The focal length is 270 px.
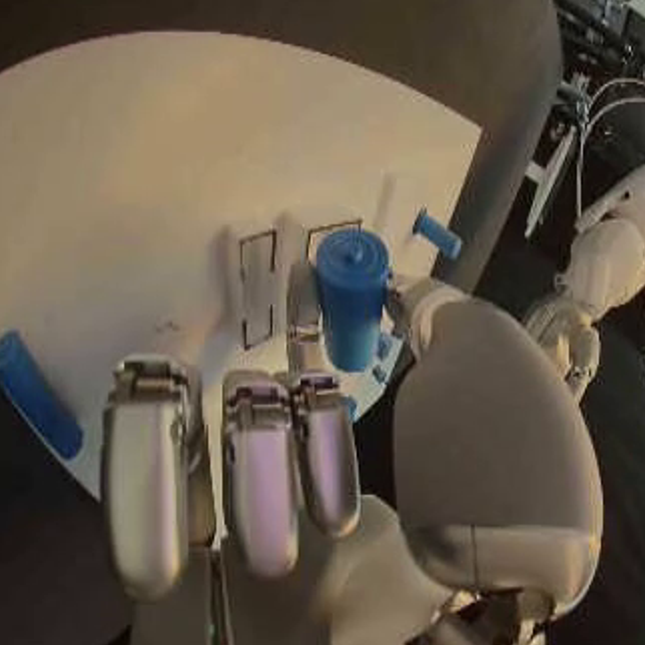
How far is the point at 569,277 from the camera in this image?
0.25m

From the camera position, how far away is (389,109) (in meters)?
0.14

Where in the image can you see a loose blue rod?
(35, 393)

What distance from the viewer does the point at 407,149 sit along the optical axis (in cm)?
17.1

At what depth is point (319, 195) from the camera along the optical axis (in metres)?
0.14

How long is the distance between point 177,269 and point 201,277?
0.042 ft

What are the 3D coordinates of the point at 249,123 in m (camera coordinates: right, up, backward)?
(-0.031, 0.065, -0.098)

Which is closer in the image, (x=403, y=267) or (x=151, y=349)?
(x=151, y=349)

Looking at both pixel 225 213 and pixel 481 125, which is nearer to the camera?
pixel 225 213

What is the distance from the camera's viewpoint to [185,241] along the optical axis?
10.5cm

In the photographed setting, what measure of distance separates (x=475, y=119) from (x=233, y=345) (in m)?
0.27

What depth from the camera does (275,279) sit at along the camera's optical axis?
0.14 m

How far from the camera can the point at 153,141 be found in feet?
0.25

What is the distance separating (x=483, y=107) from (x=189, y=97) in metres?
0.27

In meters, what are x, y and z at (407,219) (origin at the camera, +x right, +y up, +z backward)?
(0.072, 0.072, -0.217)

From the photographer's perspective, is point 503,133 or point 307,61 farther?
point 503,133

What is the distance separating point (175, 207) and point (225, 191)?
2.2cm

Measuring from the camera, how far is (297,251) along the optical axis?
13.3 centimetres
